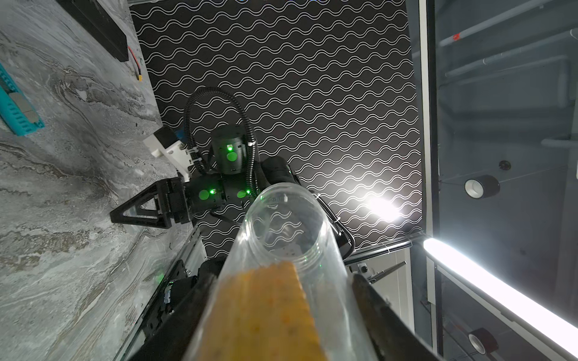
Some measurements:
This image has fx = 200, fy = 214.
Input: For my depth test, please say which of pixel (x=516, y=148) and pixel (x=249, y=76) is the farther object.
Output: Pixel (x=516, y=148)
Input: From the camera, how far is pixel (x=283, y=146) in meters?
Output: Roughly 0.748 m
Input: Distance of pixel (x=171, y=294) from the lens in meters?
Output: Roughly 0.473 m
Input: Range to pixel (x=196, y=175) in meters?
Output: Roughly 0.360 m
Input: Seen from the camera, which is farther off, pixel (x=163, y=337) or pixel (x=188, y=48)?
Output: Pixel (x=188, y=48)
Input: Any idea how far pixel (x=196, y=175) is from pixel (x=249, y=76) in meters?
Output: Roughly 0.464 m
